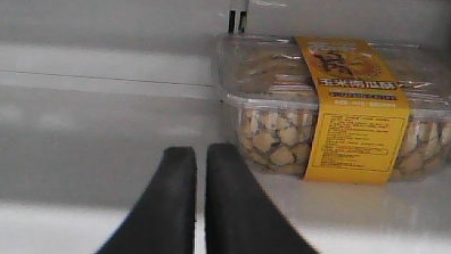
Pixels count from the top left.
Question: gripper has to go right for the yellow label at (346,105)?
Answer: yes

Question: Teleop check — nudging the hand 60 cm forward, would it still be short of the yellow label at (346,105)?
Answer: no

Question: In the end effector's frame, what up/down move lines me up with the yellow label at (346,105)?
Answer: 13.7 cm down

